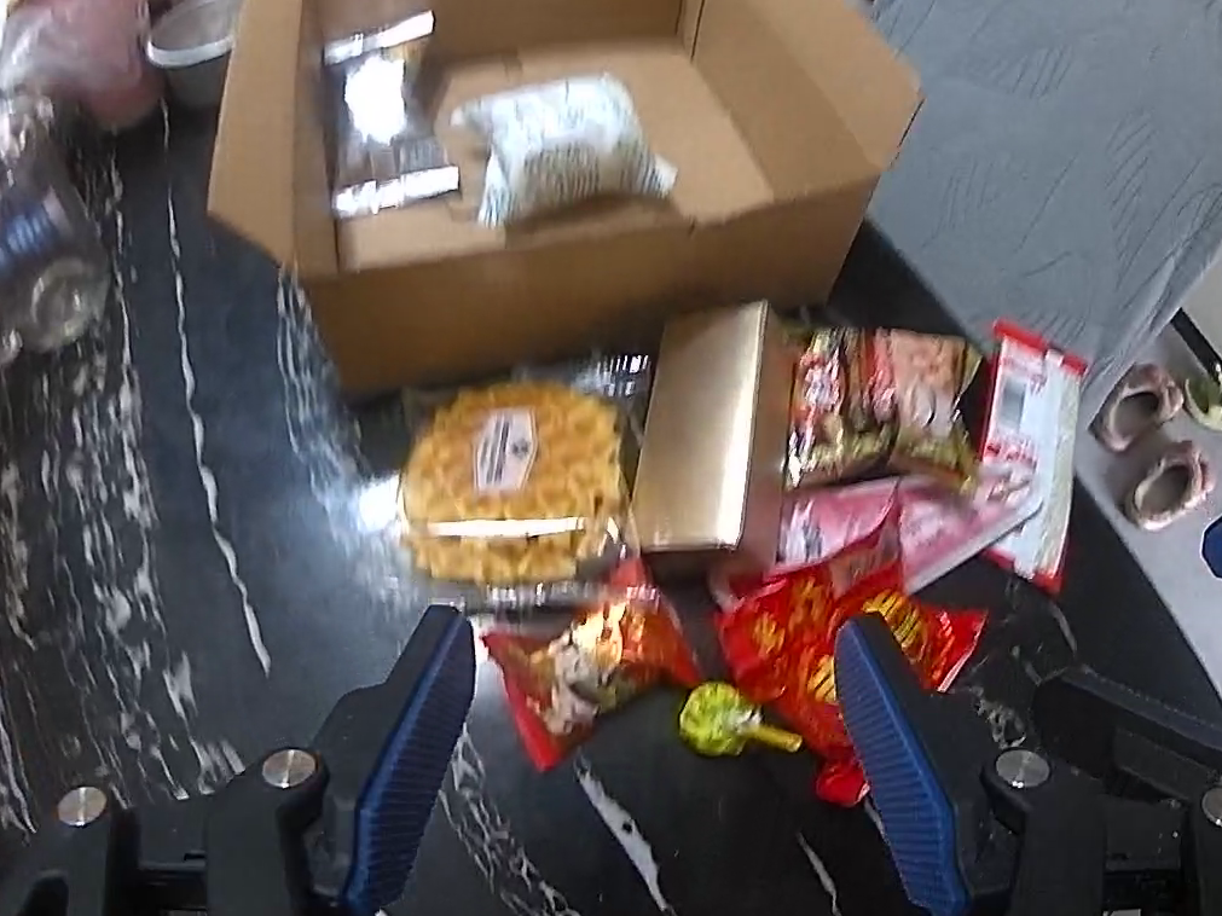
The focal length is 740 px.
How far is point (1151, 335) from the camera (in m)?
0.538
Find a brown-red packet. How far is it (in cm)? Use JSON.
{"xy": [875, 416], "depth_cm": 28.6}
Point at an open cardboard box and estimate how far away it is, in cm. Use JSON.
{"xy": [603, 265], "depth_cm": 27.2}
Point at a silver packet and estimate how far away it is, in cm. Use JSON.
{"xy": [380, 120], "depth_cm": 34.3}
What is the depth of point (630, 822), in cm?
24.1
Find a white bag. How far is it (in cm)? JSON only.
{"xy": [561, 150], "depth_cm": 32.8}
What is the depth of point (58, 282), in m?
0.314
